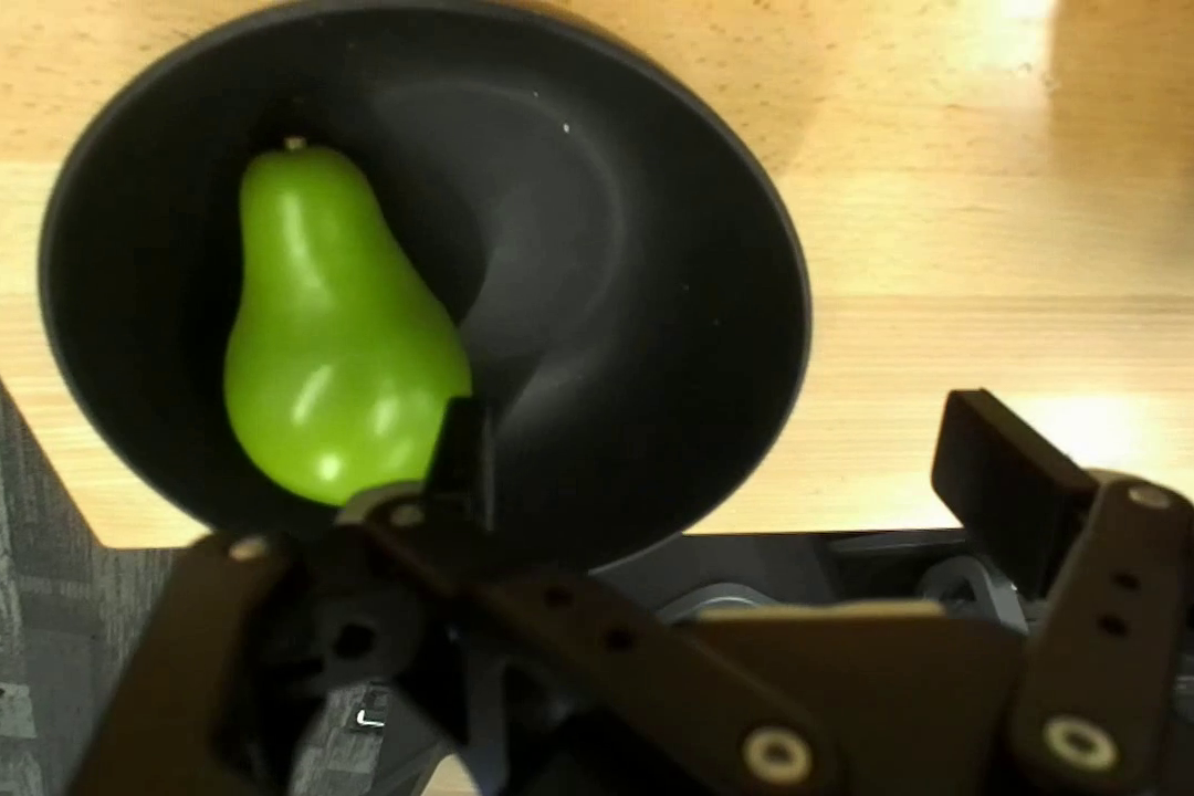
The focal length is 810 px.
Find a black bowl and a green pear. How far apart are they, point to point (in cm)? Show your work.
Black bowl: at (660, 289), depth ≈ 22.2 cm
Green pear: at (339, 333), depth ≈ 19.3 cm
Offset in the image plane ≈ 8.0 cm
Depth offset = 22.2 - 19.3 = 2.9 cm
Distance = √(offset in the image plane² + depth offset²) = √(8.0² + 2.9²) = 8.5 cm
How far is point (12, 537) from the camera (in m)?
1.305
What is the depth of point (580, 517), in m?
0.238
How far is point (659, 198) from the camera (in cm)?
20.7
